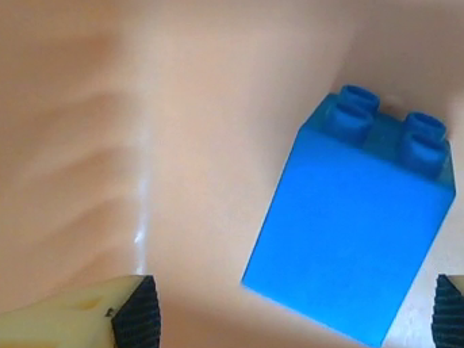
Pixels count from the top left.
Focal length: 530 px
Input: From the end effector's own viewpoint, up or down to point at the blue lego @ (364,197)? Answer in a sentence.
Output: Per the wrist feed, pointing the jaws at the blue lego @ (364,197) needs a move up.
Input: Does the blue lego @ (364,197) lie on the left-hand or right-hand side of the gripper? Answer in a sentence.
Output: Horizontally, the blue lego @ (364,197) is offset from the gripper to the right.
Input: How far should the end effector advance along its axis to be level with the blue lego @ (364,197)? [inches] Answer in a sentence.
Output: The axial distance from the jaws to the blue lego @ (364,197) is 0.6 inches.
